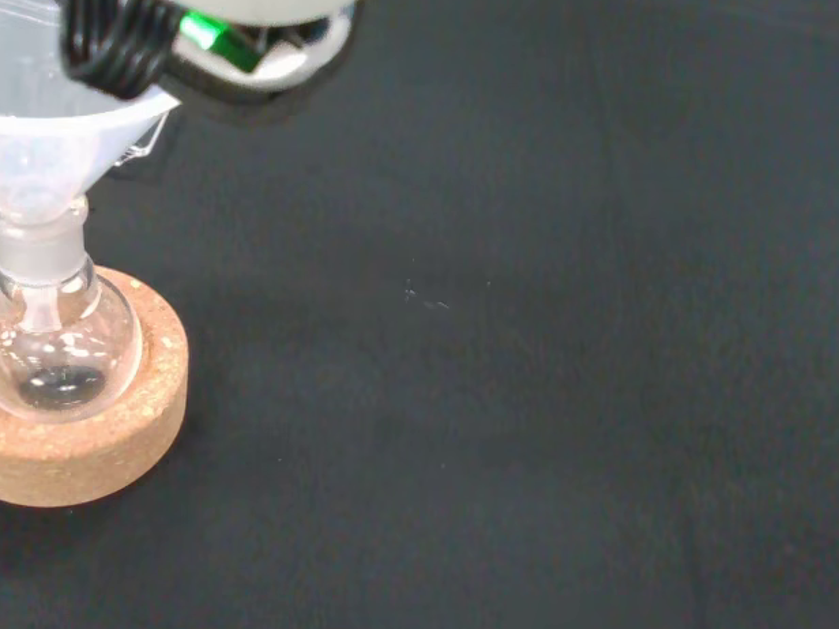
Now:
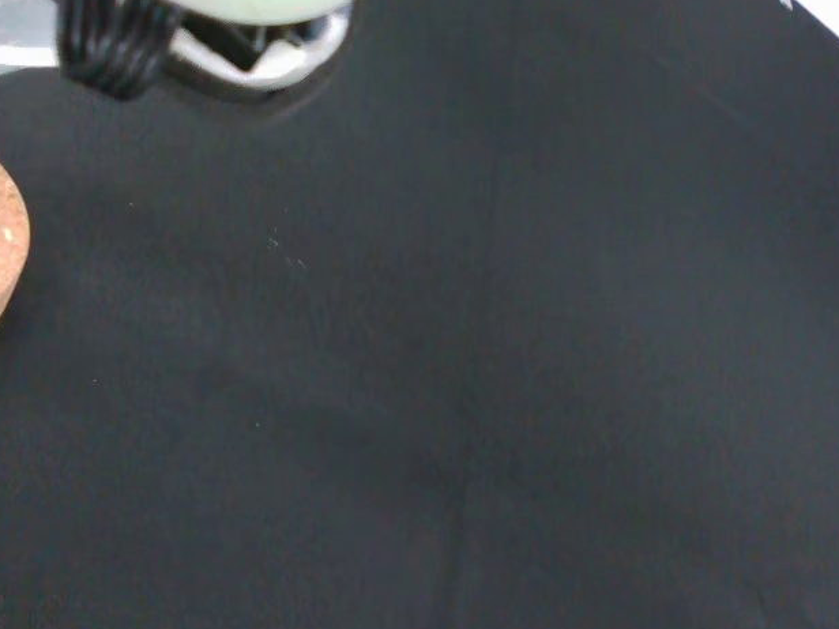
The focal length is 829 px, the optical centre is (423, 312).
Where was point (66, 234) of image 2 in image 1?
[222, 336]
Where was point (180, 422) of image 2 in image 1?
[367, 479]
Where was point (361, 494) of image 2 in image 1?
[567, 510]
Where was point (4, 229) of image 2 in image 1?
[163, 338]
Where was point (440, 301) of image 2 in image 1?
[592, 303]
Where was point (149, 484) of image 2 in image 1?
[352, 543]
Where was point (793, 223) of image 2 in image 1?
out of view
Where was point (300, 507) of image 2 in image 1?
[506, 535]
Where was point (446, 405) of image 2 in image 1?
[629, 402]
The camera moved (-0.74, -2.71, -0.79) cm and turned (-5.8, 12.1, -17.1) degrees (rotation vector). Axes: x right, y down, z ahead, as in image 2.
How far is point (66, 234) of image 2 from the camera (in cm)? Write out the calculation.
In image 1: (222, 336)
Lens distortion: small
With the camera's turn undone = (222, 336) rotated by (5.8, -12.1, 17.1) degrees = (39, 159)
Disparity in y = 159 − 234 = -75 px
Pixels from centre = 159 − 312 = -153 px
Depth = (focal length × move down − pixels from centre × move ahead) ÷ disparity = (829 × (-2.71) − (-153) × (-0.79)) ÷ (-75) = (-2246.59 − 120.87) ÷ (-75) = -2367.46 ÷ (-75) = 31.6 cm
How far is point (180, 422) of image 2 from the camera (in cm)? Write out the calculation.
In image 1: (367, 479)
Lens distortion: small
With the camera's turn undone = (367, 479) rotated by (5.8, -12.1, 17.1) degrees = (154, 348)
Disparity in y = 348 − 422 = -74 px
Pixels from centre = 348 − 312 = 36 px
Depth = (focal length × move down − pixels from centre × move ahead) ÷ disparity = (829 × (-2.71) − 36 × (-0.79)) ÷ (-74) = (-2246.59 − (-28.44)) ÷ (-74) = -2218.15 ÷ (-74) = 30.0 cm
